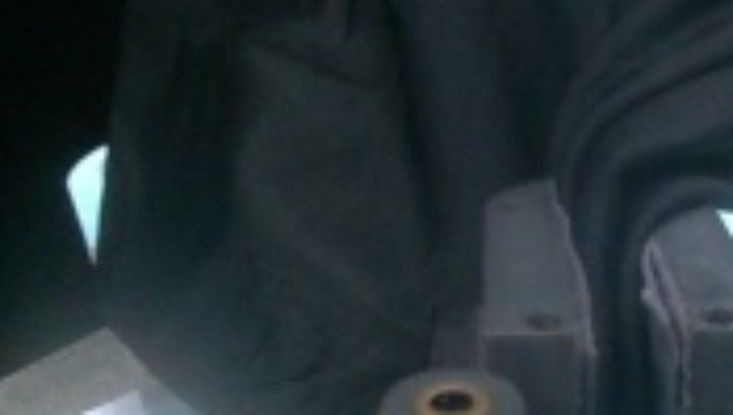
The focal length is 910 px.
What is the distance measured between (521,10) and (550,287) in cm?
6.9

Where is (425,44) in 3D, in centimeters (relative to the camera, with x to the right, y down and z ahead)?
(1.0, -2.6, 14.3)

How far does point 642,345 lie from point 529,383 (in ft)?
0.064

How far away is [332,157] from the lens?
0.503ft

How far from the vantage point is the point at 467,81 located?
14.2cm

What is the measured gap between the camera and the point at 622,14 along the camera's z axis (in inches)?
4.65

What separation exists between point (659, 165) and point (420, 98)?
0.164 feet

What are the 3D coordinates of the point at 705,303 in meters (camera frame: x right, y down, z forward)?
(0.031, 0.009, 0.079)

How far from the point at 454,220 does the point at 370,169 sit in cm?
1.8

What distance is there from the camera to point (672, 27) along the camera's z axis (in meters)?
0.110

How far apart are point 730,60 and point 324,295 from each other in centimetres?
7.9

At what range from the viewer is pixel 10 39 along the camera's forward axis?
3.199ft

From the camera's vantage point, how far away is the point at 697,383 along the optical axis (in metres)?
0.076

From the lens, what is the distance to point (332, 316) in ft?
0.515

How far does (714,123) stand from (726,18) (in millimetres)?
16

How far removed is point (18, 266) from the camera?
112.0cm

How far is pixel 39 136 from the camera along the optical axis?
103.2cm

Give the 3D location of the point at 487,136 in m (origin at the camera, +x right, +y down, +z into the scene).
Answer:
(0.019, -0.011, 0.141)
